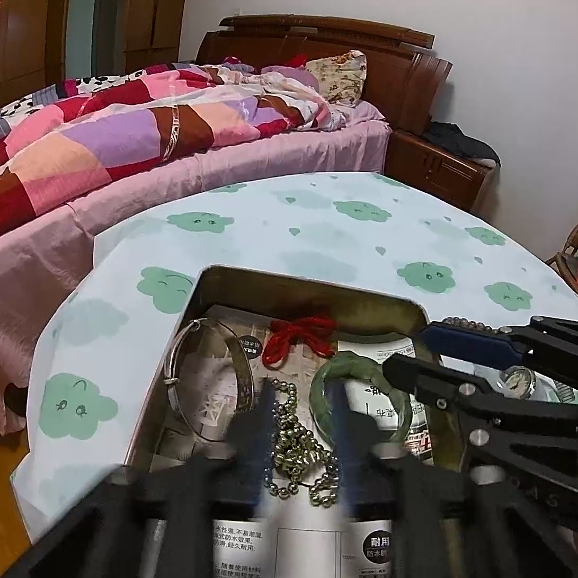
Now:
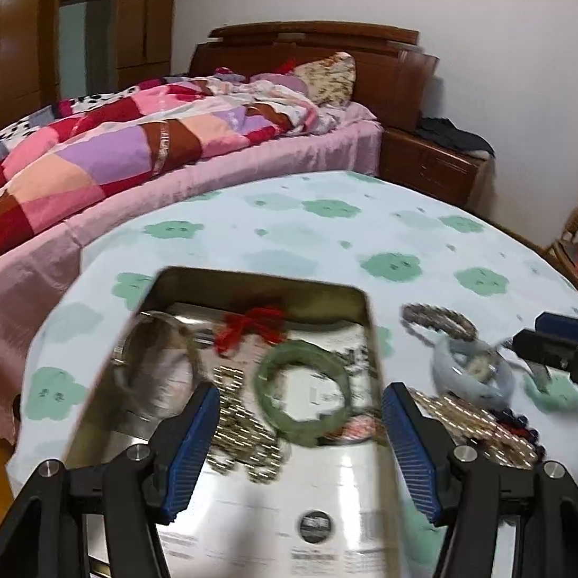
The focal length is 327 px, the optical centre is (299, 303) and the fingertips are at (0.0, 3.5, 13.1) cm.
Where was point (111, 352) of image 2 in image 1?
[157, 366]
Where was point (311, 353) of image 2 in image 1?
[365, 367]
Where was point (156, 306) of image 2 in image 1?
[198, 310]
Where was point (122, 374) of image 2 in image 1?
[174, 392]
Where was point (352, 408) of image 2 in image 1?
[411, 425]
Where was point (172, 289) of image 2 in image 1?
[214, 290]
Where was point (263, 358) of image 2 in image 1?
[316, 371]
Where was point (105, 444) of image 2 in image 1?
[149, 466]
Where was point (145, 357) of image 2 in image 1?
[183, 366]
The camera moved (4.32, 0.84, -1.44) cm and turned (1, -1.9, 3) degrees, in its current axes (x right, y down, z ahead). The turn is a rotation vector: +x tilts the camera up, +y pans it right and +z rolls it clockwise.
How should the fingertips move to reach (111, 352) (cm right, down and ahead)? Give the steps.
Match in image 1: (157, 366)
Lens distortion: too large to triangulate
Estimated depth ~ 15.4 cm
Right of the camera ~ -10.2 cm
Down from the camera ~ 2.6 cm
From the fingertips = (right, down, depth) - fingertips = (-10.2, 2.6, 15.4) - (0.0, 3.5, 13.1) = (-10.2, -0.9, 2.3) cm
Would the fingertips close on that exact spot? no
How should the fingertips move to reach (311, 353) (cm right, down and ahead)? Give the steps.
Match in image 1: (365, 367)
Lens distortion: small
Without the rotation = (365, 367) rotated by (-1, 1.9, -3) degrees = (380, 370)
Disparity in x = 380 - 311 = 69 px
Pixels from centre = 380 - 299 = 81 px
Depth = (focal length * move right - pixels from centre * move ahead) / disparity = (327 * 4.32 - 81 * (-1.44)) / 69 = (1412.64 - (-116.64)) / 69 = 1529.28 / 69 = 22.2 cm
Right of the camera = (x - centre x) * depth / focal length = (311 - 299) * 22.2 / 327 = 0.8 cm
Down from the camera = (y - centre y) * depth / focal length = (353 - 303) * 22.2 / 327 = 3.4 cm
From the fingertips = (right, down, depth) - fingertips = (0.8, 3.4, 22.2) - (0.0, 3.5, 13.1) = (0.8, -0.1, 9.1) cm
Would the fingertips close on that exact spot? no
